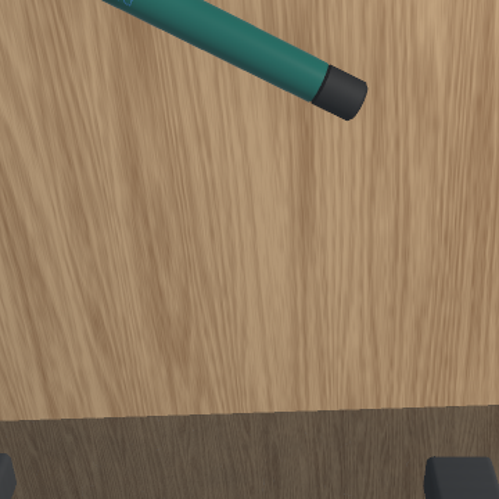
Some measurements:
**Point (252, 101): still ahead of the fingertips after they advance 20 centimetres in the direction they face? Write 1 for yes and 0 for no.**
0

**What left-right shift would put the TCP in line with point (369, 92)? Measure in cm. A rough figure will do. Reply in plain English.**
To be in line with point (369, 92), the fingertips should slide 4 centimetres right.

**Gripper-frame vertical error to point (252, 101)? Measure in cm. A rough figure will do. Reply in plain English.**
In the gripper's frame, point (252, 101) sits relative to its pointing line, up or down, at 2 centimetres up.

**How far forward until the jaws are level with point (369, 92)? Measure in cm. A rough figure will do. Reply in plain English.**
The gripper's remaining advance to be level with point (369, 92) is 13 centimetres.

